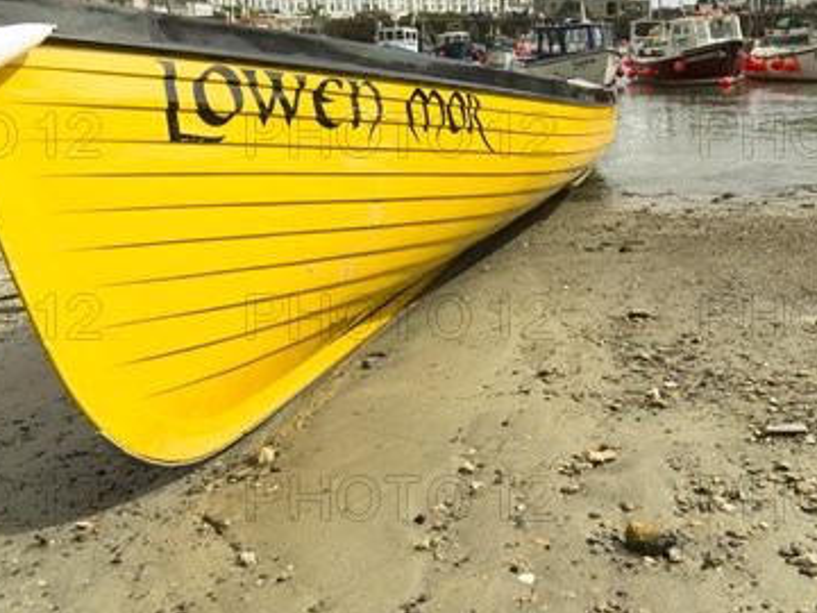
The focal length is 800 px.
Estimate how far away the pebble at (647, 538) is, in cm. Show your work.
Opposite edges: (622, 533), (677, 544)
Actual span ≈ 21.9 cm
Apparent span = √((677 - 622)² + (544 - 533)²) = 56 px
Depth = focal length × actual span / apparent span = 800 × 21.9 / 56 = 312.9 cm
